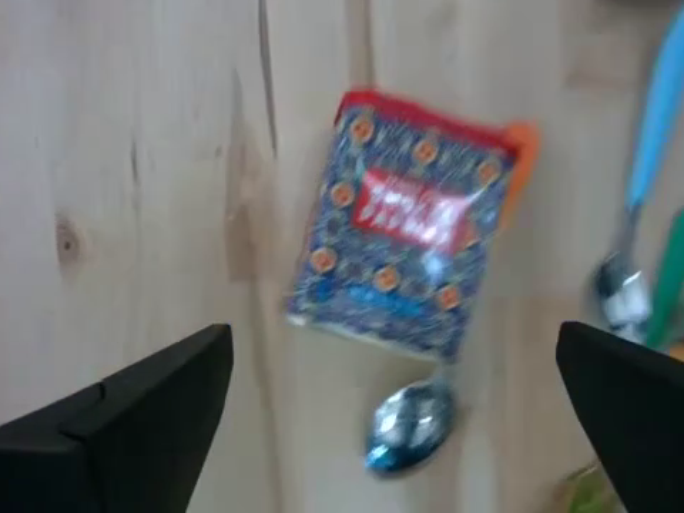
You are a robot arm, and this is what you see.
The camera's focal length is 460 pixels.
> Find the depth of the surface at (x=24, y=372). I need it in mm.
It's about 182 mm away.
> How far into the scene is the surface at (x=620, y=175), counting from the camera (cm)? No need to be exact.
Somewhere near 21 cm.
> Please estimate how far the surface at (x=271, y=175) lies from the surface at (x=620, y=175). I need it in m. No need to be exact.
0.16 m or so.
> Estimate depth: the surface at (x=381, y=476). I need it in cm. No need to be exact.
Looks like 20 cm.
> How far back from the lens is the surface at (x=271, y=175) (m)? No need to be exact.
Estimated at 0.19 m.
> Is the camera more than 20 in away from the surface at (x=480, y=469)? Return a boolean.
False
